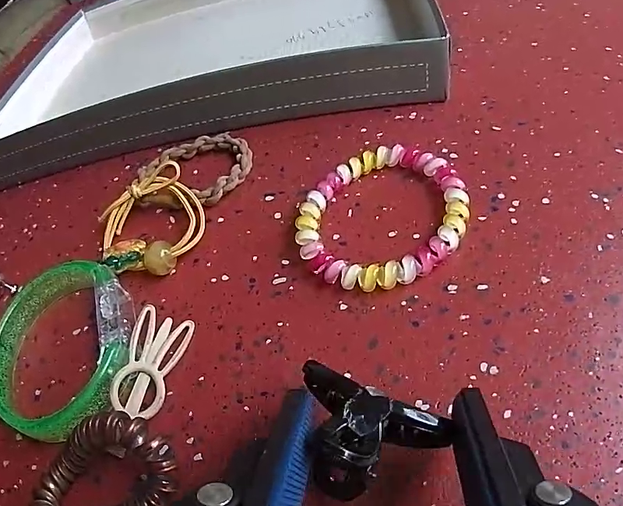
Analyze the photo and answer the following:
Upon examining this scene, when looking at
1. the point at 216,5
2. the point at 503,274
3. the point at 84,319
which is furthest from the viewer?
the point at 216,5

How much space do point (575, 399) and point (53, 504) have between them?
0.573 feet

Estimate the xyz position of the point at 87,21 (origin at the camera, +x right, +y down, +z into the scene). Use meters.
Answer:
(-0.217, -0.217, 0.378)

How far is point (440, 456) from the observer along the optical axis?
4.94 inches

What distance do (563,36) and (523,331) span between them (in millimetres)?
222

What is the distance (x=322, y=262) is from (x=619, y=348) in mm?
107

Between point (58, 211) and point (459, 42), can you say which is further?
point (459, 42)

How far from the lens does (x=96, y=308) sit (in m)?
0.167

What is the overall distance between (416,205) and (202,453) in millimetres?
121

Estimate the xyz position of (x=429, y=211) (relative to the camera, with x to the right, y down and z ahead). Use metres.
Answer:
(0.046, -0.017, 0.183)

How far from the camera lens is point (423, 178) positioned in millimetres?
195

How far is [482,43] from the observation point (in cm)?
26.1

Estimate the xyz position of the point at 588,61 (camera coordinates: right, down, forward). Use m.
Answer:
(0.160, -0.119, 0.235)

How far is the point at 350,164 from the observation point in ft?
0.647

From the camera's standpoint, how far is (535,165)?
18.9 cm

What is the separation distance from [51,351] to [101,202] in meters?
0.084

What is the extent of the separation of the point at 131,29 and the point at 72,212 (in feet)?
0.783

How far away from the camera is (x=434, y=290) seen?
16.0cm

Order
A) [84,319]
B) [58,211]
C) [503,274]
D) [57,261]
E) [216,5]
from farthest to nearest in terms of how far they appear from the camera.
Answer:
[216,5] > [58,211] > [57,261] > [84,319] > [503,274]

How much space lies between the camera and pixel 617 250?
0.155 metres

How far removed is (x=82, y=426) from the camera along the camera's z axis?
13.5 centimetres

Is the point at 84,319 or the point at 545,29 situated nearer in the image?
the point at 84,319

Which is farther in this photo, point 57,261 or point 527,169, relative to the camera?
point 57,261
